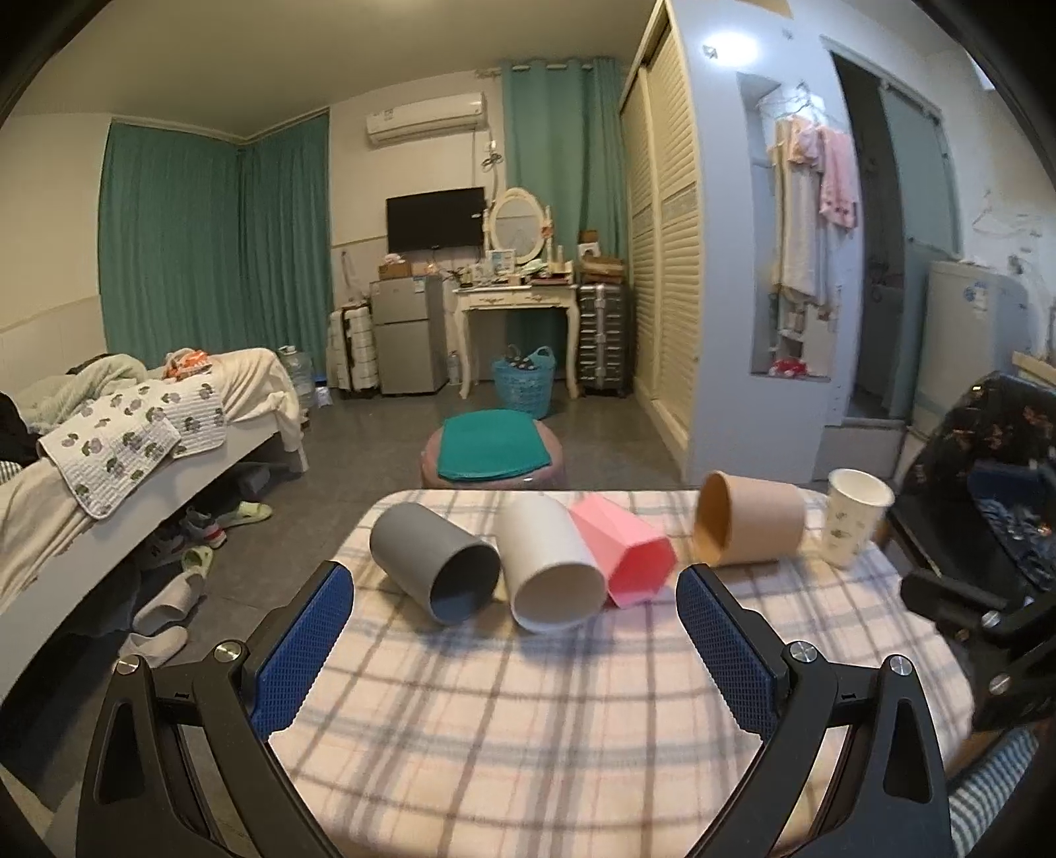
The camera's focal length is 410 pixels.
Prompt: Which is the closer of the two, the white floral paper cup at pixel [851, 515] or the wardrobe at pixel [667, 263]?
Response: The closer one is the white floral paper cup.

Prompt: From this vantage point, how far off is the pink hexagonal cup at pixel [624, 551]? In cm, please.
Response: About 28.2 cm.

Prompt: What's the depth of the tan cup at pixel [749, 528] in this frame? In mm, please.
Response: 291 mm or so.

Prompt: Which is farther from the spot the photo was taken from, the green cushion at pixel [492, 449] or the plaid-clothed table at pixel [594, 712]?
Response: I'd go with the green cushion.

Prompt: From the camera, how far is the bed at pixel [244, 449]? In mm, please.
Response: Its depth is about 1283 mm.

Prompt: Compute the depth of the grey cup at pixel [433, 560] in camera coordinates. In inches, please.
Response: It's 10.9 in away.

